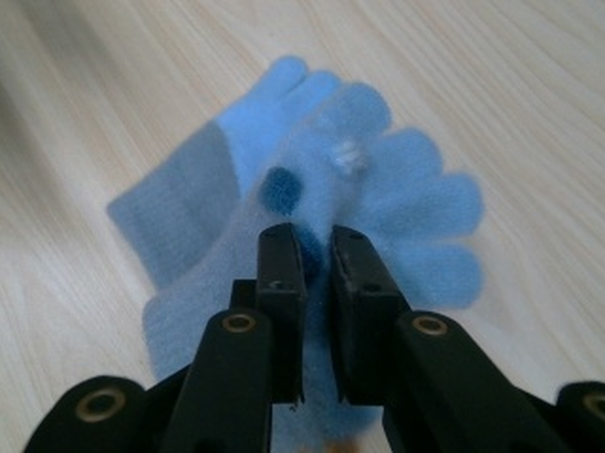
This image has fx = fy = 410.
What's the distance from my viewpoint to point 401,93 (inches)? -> 8.6 in
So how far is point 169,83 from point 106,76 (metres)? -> 0.034 m
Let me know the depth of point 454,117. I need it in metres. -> 0.216 m
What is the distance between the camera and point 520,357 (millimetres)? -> 190 mm
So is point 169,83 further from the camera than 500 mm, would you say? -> No
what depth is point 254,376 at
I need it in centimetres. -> 5.1 cm
